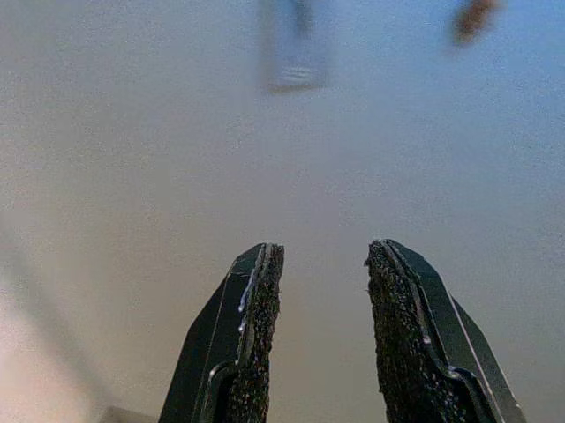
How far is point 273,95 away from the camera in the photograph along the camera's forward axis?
26.4 centimetres

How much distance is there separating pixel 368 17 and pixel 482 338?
0.215m

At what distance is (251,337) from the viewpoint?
0.076 m

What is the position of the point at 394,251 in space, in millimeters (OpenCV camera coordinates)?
(30, 11, 99)

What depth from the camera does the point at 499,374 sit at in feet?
0.212

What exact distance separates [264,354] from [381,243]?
5.0 cm

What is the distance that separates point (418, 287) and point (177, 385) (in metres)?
0.053

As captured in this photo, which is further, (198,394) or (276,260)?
(276,260)

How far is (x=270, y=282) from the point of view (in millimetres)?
95

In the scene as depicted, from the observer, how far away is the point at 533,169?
0.248 meters

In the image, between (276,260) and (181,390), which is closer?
(181,390)

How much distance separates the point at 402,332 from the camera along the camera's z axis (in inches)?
3.14

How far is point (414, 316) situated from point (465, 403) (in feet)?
0.060

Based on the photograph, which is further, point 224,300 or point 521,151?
point 521,151

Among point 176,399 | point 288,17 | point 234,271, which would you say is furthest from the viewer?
point 288,17

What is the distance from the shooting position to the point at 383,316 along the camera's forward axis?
0.307 ft

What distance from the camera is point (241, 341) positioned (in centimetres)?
7.2

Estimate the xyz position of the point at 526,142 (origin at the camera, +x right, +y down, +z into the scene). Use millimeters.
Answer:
(163, -48, 241)

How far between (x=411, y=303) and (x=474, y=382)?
1.9 centimetres

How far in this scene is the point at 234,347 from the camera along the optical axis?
7.0 cm

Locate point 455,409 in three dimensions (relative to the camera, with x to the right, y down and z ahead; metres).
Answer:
(0.030, 0.034, 0.063)

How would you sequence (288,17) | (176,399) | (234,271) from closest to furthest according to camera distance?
(176,399)
(234,271)
(288,17)

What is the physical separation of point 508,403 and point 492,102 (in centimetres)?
22.4
